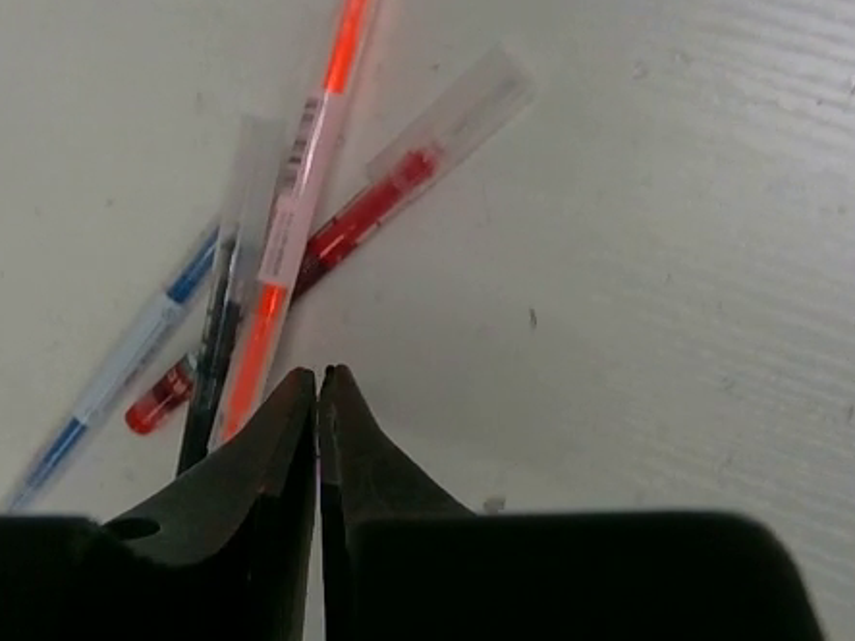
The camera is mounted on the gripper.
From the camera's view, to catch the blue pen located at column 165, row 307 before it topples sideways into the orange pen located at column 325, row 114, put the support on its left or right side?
right
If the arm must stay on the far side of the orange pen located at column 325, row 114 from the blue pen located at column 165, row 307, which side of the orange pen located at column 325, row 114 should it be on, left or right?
right
